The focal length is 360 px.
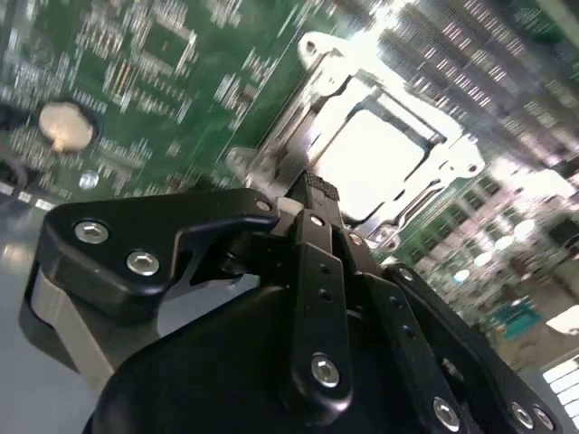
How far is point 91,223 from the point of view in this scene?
7.4cm

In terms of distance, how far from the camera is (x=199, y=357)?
0.063 metres

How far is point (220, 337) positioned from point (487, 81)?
144mm

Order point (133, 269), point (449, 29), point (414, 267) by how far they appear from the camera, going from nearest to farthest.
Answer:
1. point (133, 269)
2. point (449, 29)
3. point (414, 267)

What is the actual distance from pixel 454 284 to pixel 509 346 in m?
0.062

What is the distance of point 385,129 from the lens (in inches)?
5.90

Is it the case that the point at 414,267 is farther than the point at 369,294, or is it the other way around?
the point at 414,267

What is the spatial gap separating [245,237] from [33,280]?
2.07 inches

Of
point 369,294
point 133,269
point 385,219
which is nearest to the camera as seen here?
point 133,269

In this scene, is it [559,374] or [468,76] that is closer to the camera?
[468,76]

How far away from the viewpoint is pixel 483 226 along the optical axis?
0.630 feet

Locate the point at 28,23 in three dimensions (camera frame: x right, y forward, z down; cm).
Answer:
(-9.4, 12.9, -6.9)

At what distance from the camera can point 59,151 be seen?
153mm

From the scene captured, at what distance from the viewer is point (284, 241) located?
0.375ft

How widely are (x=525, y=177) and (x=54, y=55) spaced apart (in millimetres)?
213

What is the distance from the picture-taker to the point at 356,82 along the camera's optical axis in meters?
0.139

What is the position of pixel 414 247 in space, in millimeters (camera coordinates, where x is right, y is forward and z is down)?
(70, 198, 18)

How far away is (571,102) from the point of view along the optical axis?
0.496 feet

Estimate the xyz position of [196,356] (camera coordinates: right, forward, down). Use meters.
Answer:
(-0.016, 0.063, 0.025)

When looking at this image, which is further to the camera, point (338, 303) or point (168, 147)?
point (168, 147)

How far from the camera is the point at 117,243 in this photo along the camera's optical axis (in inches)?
2.87
